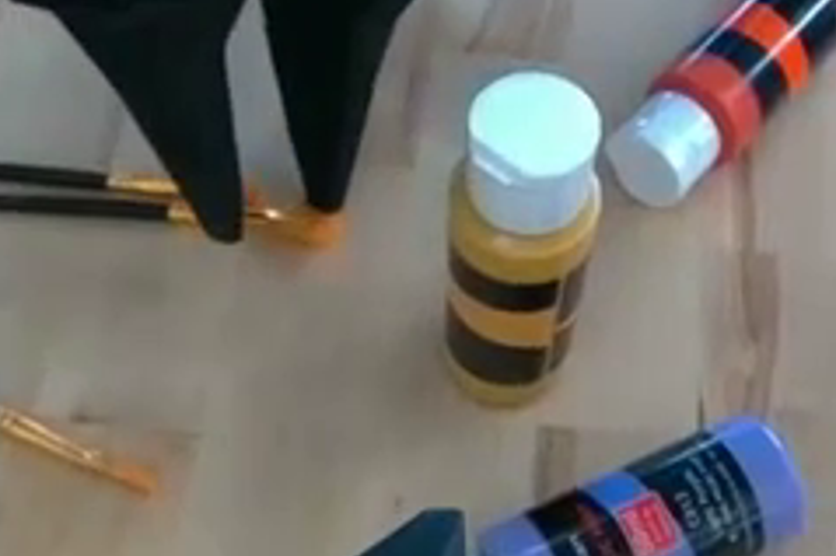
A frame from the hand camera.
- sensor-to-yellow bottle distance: 0.244 m
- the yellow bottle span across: 0.031 m
